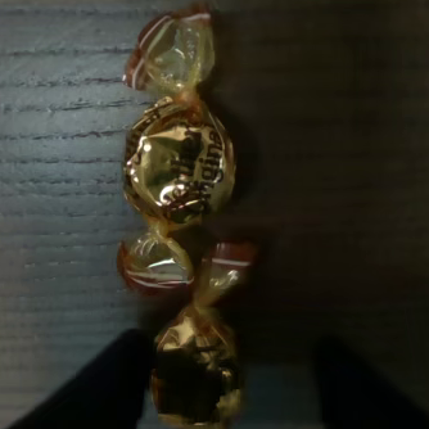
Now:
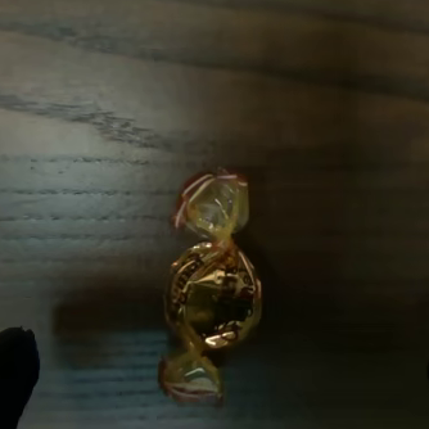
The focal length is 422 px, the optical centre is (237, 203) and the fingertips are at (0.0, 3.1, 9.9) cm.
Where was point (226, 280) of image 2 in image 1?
[188, 135]
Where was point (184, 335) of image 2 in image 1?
[144, 212]
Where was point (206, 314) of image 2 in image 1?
[164, 174]
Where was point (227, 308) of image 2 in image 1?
[191, 169]
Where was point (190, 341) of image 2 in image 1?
[151, 218]
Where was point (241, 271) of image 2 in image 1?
[206, 126]
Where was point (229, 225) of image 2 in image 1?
[192, 75]
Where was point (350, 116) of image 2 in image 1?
out of view
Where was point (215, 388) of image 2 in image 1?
[184, 276]
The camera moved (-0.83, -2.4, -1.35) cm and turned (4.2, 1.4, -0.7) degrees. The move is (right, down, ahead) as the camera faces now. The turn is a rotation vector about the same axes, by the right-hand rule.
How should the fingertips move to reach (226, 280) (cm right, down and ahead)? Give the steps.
Same point in image 1: (188, 135)
Lens distortion: small
Without the rotation = (188, 135) rotated by (-4.2, -1.4, 0.7) degrees = (179, 166)
Disparity in y = 166 - 280 = -114 px
Pixels from centre = 166 - 203 = -37 px
Depth = (focal length · move down - pixels from centre · move ahead) / disparity = (422 · (-2.4) - (-37) · (-1.35)) / (-114) = (-1012.8 - 49.95) / (-114) = -1062.75 / (-114) = 9.3 cm
Right of the camera = (x - centre x) · depth / focal length = (226 - 237) · 9.3 / 422 = -0.2 cm
Down from the camera = (y - centre y) · depth / focal length = (280 - 203) · 9.3 / 422 = 1.7 cm
Offset = (right, down, depth) - fingertips = (-0.2, 1.7, 9.3) - (0.0, 3.1, 9.9) = (-0.2, -1.4, -0.6) cm
Between the fingers? maybe
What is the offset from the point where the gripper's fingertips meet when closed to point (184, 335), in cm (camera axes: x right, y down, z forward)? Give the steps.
Same point in image 1: (144, 212)
Lens distortion: small
Without the rotation = (144, 212) rotated by (-4.2, -1.4, 0.7) degrees = (132, 242)
Disparity in y = 242 - 335 = -93 px
Pixels from centre = 242 - 203 = 39 px
Depth = (focal length · move down - pixels from centre · move ahead) / disparity = (422 · (-2.4) - 39 · (-1.35)) / (-93) = (-1012.8 - (-52.65)) / (-93) = -960.15 / (-93) = 10.3 cm
Right of the camera = (x - centre x) · depth / focal length = (184 - 237) · 10.3 / 422 = -1.3 cm
Down from the camera = (y - centre y) · depth / focal length = (335 - 203) · 10.3 / 422 = 3.2 cm
Offset = (right, down, depth) - fingertips = (-1.3, 3.2, 10.3) - (0.0, 3.1, 9.9) = (-1.3, 0.1, 0.4) cm
Between the fingers? yes
